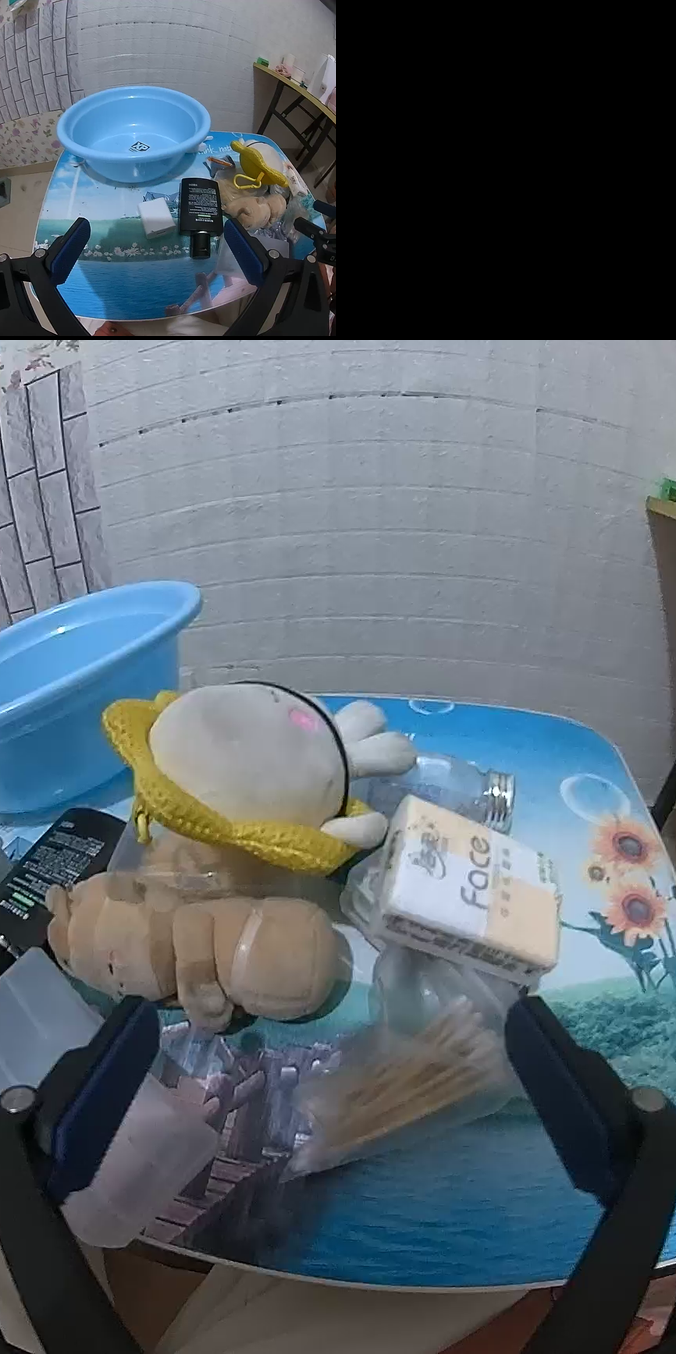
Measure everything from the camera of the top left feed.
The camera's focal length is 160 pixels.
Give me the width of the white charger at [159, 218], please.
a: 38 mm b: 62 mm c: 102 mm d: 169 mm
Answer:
a
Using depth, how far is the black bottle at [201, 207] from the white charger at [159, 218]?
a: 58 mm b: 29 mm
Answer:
a
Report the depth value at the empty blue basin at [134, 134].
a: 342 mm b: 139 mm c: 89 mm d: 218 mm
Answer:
a
